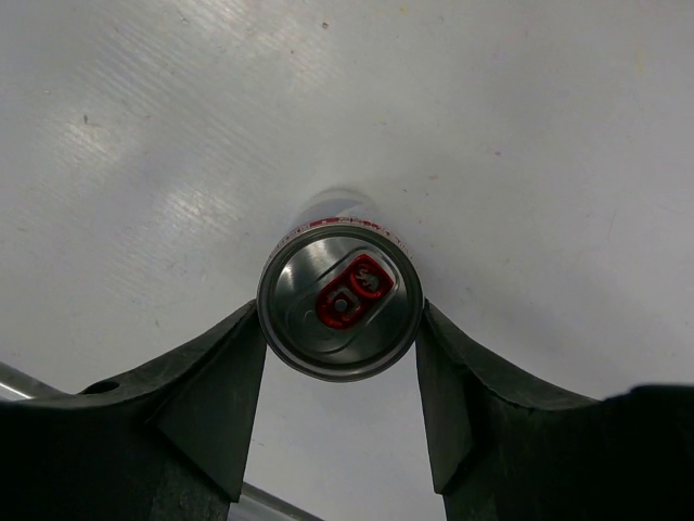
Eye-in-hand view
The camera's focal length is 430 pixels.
Measured in 3D, the distance from the table at pixel <521, 130> to the can at pixel <339, 293> is 18cm.
Looking at the spot at pixel <578, 398> and the can at pixel <339, 293>, what sits nearer the lens is the spot at pixel <578, 398>.
A straight line from the spot at pixel <49, 46> to the spot at pixel <251, 295> would be 17cm long.
